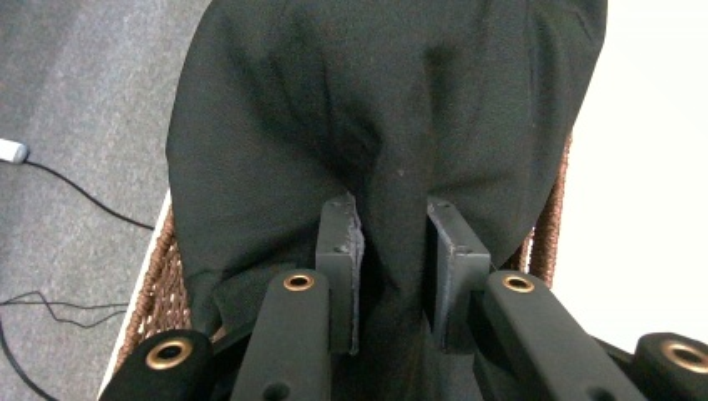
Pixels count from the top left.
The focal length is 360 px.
Between the floor at x=59, y=191 and the black cloth at x=376, y=101, how far is it, in inches? Leave out the unit.

60

How far does the black cloth at x=376, y=101 lie from the point of view of this shot, in inches? Leave out the unit.

3

what's the gap in depth from the surface at x=371, y=216 to the floor at x=59, y=191
Use inches. Leave out the unit.

45

What's the distance from my viewpoint to the surface at x=79, y=84, in inches? Leave out the unit.

52

At what distance from the camera does the surface at x=615, y=286 appear, in inches? Leave out the unit.

12

Tell me the distance from the viewpoint to the surface at x=47, y=353. Use inches. Leave out the unit.

44

Report the depth value at the surface at x=131, y=289. Use inches. Leave out the unit.

44

